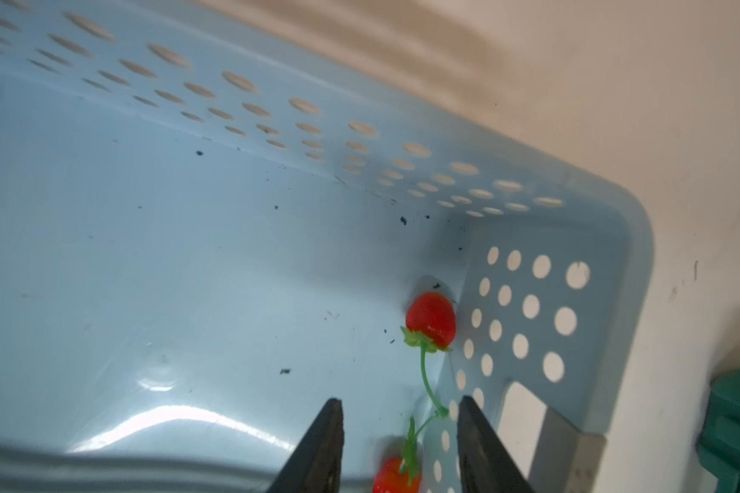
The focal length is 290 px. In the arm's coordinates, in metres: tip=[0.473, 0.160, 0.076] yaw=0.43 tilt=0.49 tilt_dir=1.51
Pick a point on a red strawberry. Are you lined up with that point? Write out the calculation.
Red strawberry: at (395, 489)
Where the gripper would land: (365, 354)
Error right in the picture ≈ 0.015 m
Error up in the picture ≈ -0.064 m
Picture right, in the arm's axes = (cos(yaw), sin(yaw)) = (cos(0.43), sin(0.43)) = (0.909, 0.417)
Picture up, in the arm's axes = (-sin(yaw), cos(yaw)) = (-0.417, 0.909)
Move = error right * picture right + error up * picture up = 0.015 * (0.909, 0.417) + (-0.064) * (-0.417, 0.909) = (0.040, -0.052) m
New position = tip + move = (0.473, 0.160) + (0.040, -0.052) = (0.513, 0.108) m
Length of the move = sqrt(0.040^2 + (-0.052)^2) = 0.066 m
Lined up (within 0.02 m)? 0.066 >= 0.02, so no
